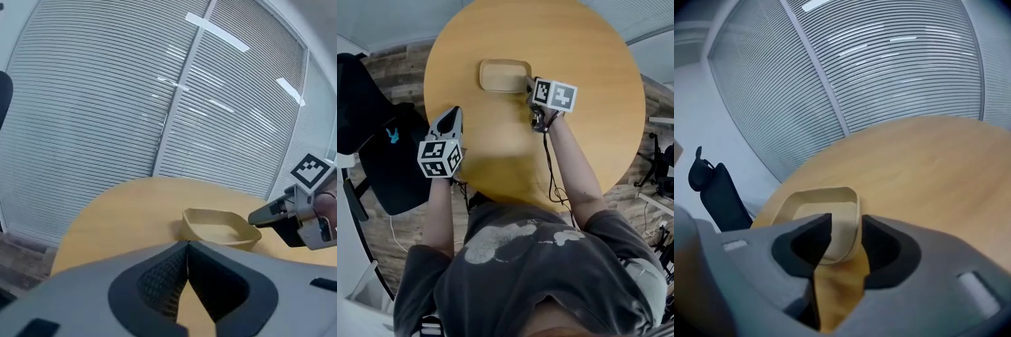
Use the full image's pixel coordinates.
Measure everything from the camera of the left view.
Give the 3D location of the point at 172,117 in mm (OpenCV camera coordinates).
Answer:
(20, -311, 808)

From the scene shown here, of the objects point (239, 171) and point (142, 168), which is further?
point (239, 171)

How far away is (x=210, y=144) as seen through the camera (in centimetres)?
91.7

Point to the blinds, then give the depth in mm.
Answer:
(107, 92), 709 mm

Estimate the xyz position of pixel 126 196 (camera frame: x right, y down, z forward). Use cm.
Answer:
(-13.0, 8.3, 41.0)

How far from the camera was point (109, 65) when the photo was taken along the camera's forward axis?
2.192 ft

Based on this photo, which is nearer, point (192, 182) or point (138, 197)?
point (138, 197)

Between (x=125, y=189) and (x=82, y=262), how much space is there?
302mm

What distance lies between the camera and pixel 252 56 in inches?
31.52

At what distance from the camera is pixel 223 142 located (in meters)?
0.94

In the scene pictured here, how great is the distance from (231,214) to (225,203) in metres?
0.24

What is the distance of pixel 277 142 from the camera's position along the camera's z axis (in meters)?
1.06

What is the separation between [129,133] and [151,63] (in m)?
0.44

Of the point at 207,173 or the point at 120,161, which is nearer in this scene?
the point at 120,161

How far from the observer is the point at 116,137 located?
0.78 metres

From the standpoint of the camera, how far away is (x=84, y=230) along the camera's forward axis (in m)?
0.22

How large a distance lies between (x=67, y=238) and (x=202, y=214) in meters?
0.29

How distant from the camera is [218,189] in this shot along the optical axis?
2.516 ft
